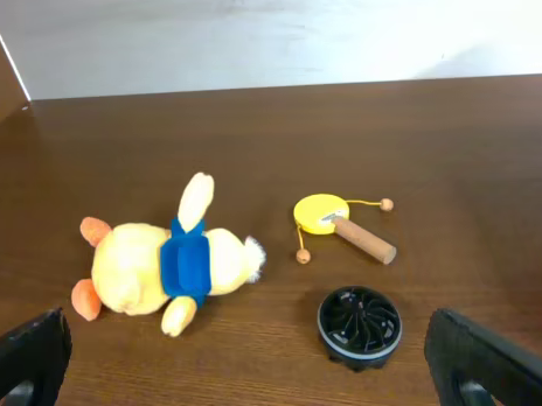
If your gaze crosses the photo side to side and lands on the yellow plush duck later than the yellow disc, which edge is it heading toward, right or left?
(A) right
(B) left
(B)
Seen from the camera, is the motion left or right when the hand shifts sideways from where the yellow disc is to where the yellow plush duck is?
(A) right
(B) left
(B)
